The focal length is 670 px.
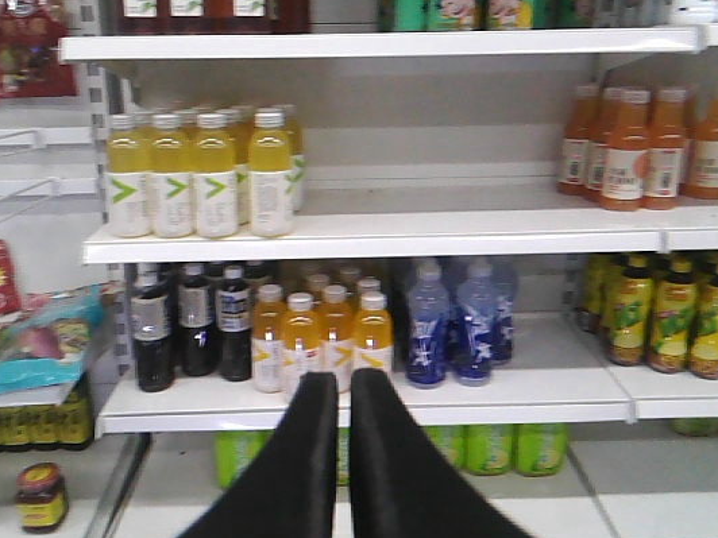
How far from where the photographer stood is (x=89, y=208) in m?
1.310

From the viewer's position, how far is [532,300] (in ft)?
4.661

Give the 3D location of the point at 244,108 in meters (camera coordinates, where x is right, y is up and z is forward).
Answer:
(-0.185, 0.259, 1.066)

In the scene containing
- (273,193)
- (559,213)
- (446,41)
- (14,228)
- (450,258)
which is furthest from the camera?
(14,228)

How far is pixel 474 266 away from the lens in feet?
3.823

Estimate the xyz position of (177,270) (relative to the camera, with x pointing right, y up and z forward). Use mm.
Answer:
(-330, -3, 1203)

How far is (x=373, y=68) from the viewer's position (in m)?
1.231

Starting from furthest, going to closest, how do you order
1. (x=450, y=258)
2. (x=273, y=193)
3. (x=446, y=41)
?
1. (x=450, y=258)
2. (x=273, y=193)
3. (x=446, y=41)

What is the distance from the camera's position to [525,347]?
1324mm

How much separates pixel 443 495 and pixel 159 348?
45.09 inches

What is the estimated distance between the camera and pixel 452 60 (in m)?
1.226

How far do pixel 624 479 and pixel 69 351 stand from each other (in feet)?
3.524

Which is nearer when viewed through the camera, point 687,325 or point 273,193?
point 273,193

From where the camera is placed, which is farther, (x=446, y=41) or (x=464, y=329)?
(x=464, y=329)

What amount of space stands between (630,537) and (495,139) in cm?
76.2

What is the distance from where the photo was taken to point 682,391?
1182mm

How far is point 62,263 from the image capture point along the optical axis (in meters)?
1.351

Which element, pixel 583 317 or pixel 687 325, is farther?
pixel 583 317

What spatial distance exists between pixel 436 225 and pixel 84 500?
0.855 meters

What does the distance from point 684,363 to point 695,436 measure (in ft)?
1.050

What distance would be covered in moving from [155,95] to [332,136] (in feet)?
1.104

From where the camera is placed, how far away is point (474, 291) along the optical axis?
1.157 metres

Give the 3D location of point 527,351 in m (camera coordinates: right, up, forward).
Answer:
(0.324, -0.160, 1.313)
